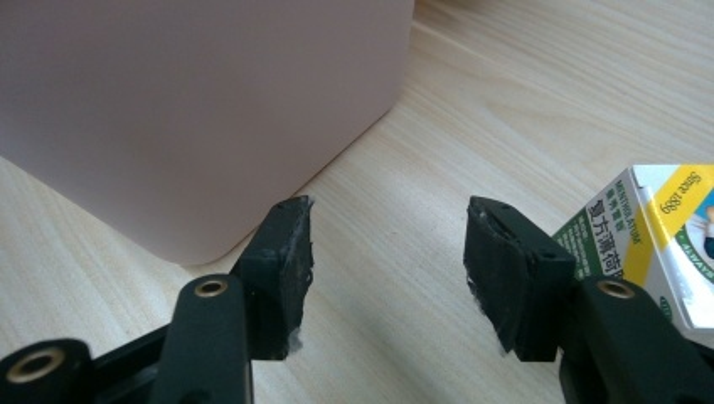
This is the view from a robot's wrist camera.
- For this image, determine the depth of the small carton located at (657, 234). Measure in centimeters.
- 9.5 centimeters
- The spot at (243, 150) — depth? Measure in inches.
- 4.8 inches
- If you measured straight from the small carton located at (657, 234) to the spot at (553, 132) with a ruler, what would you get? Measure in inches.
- 4.2 inches
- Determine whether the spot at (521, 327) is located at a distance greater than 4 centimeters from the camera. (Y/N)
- Y
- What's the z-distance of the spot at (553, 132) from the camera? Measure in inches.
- 7.4 inches
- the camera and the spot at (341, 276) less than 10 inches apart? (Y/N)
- Y
